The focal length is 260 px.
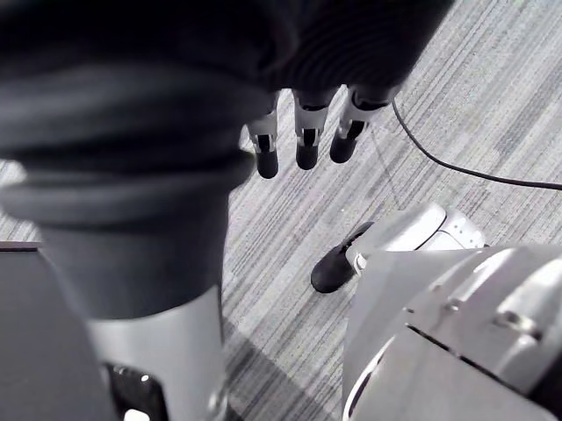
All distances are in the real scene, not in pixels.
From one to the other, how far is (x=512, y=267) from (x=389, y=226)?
27.5 centimetres

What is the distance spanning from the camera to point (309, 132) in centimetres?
15.8

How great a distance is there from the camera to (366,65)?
6.5 centimetres

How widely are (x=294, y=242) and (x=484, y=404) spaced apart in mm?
540

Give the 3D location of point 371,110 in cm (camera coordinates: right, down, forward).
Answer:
(4.4, -4.9, 11.8)

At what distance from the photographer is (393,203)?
1.822ft

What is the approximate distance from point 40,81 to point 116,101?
11 mm

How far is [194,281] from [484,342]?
83 mm

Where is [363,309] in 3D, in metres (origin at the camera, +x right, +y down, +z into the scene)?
(0.049, 0.048, 0.143)

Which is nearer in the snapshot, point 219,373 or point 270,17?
point 270,17

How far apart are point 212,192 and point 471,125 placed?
0.647 meters

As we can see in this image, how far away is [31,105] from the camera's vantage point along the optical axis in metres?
0.041

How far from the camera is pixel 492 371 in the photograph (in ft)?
0.222

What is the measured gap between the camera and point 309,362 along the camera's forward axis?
0.586 m

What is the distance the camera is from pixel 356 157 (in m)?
0.578

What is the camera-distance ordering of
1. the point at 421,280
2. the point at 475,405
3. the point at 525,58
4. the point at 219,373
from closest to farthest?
the point at 475,405 → the point at 219,373 → the point at 421,280 → the point at 525,58

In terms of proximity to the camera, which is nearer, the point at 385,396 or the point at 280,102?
the point at 385,396

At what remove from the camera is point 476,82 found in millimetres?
528

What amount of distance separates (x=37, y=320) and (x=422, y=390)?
439 mm

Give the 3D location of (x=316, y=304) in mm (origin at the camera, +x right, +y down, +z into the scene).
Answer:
(97, 186, 587)

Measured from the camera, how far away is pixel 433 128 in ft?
1.784

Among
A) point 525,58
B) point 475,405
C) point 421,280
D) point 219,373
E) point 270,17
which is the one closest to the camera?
point 270,17
